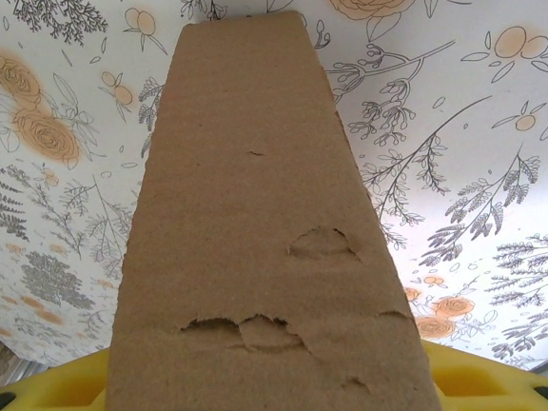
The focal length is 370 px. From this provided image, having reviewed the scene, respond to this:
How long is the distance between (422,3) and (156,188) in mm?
132

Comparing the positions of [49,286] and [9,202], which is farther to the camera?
[49,286]

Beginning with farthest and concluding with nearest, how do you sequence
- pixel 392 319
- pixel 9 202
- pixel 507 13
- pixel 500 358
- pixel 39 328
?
pixel 39 328 → pixel 500 358 → pixel 9 202 → pixel 507 13 → pixel 392 319

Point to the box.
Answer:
(246,218)

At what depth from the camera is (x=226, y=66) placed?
0.126 metres

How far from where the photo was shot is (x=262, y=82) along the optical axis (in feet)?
0.380

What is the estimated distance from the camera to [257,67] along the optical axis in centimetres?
12.4

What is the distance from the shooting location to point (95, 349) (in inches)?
22.56

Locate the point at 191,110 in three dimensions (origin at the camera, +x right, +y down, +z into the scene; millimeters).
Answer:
(-24, -27, 106)

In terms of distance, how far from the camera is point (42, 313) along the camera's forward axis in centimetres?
50.2

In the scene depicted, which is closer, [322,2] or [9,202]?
[322,2]

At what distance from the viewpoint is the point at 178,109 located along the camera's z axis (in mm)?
107

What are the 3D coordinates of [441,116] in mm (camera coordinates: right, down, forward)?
(82, -44, 182)

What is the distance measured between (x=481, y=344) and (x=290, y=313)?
1.143ft

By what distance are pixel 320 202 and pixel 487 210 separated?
184 millimetres

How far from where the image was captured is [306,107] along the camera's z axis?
10.4 centimetres

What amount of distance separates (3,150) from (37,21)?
0.402ft

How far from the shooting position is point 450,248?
250 mm
